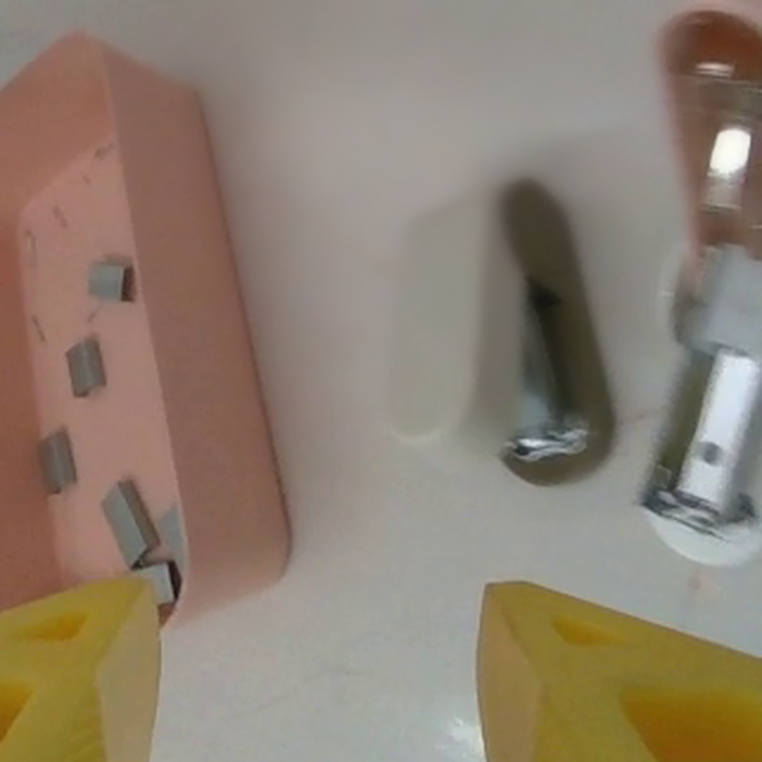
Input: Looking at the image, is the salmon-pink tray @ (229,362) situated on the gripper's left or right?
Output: left
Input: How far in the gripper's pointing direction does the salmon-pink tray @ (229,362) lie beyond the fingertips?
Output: 6.3 inches
